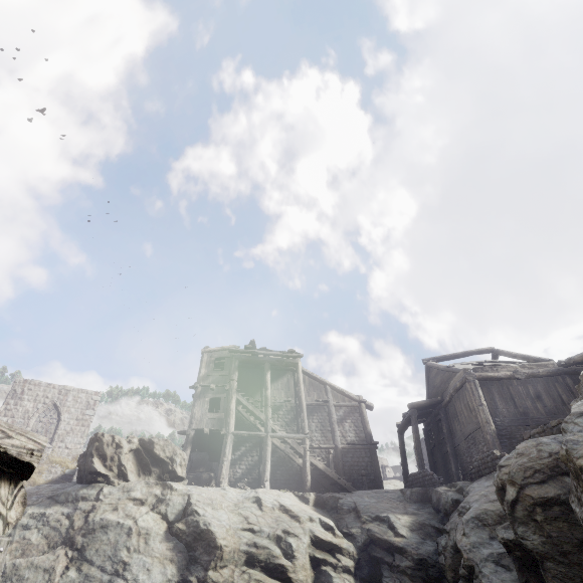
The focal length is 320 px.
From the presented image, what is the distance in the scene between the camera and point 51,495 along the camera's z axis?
12.7 metres

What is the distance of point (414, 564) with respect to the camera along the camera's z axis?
12.2 meters

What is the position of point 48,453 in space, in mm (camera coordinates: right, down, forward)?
(-17591, 11916, 22653)

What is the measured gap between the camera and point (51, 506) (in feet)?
40.2

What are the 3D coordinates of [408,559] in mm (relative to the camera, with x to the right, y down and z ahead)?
(4395, 10220, 12294)

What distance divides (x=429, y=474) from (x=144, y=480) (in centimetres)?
1308

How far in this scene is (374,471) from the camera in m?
21.3

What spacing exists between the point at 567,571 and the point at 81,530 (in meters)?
13.9

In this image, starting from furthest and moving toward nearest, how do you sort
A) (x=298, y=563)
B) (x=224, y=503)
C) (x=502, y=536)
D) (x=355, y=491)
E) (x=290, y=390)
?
(x=290, y=390)
(x=355, y=491)
(x=224, y=503)
(x=298, y=563)
(x=502, y=536)

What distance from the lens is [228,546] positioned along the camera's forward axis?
10989 millimetres

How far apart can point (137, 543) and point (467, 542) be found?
10.5 meters

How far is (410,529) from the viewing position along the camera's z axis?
13.5 m

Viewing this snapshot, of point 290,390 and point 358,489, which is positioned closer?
point 358,489

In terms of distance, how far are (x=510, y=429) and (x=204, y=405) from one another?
1674 cm

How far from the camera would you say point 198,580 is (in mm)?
10125

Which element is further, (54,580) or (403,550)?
(403,550)

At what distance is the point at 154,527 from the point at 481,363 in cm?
1948

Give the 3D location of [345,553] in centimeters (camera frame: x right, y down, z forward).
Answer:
(214, 1066, 1303)

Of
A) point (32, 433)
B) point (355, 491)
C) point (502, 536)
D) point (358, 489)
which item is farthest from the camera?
point (358, 489)

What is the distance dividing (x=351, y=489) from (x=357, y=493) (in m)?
1.98

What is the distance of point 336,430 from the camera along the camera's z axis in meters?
22.3

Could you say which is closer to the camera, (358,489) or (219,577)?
(219,577)

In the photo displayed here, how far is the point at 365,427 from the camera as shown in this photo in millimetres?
22889
